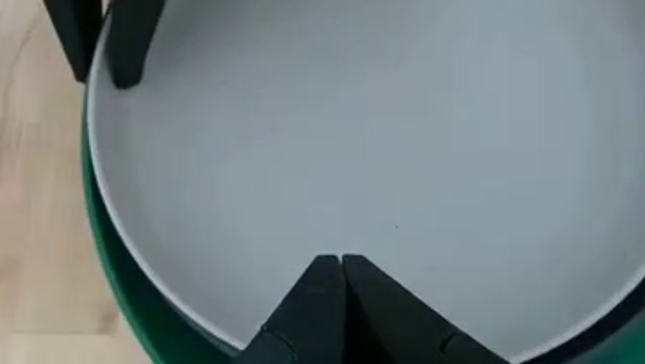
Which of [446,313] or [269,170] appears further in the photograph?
[269,170]

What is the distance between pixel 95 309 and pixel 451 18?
177 mm

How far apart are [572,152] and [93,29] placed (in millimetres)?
163

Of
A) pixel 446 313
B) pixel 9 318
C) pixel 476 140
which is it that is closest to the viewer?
pixel 446 313

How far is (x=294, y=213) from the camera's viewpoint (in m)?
0.20

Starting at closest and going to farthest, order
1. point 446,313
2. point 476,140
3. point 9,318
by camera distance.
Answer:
1. point 446,313
2. point 476,140
3. point 9,318

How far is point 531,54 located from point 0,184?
22.4cm

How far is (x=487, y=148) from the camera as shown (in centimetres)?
19.7

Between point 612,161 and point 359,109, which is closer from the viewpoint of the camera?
point 612,161

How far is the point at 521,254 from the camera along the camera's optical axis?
182 millimetres

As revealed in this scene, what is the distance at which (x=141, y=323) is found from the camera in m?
0.17

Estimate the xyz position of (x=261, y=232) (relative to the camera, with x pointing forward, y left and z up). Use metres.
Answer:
(0.193, 0.021, -0.017)

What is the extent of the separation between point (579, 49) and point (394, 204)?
0.08 metres

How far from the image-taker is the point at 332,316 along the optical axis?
0.258ft

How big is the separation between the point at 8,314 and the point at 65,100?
0.10 metres

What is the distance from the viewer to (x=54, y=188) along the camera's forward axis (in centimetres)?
24.5

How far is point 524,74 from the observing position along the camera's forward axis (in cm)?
20.1

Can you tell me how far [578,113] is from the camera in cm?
19.4

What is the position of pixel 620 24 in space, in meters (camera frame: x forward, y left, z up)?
(0.194, -0.097, 0.051)

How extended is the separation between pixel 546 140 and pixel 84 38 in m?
0.16

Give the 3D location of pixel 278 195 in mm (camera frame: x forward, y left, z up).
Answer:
(198, 15, -5)

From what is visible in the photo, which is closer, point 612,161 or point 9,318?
point 612,161

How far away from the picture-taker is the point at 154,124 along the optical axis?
0.655 ft
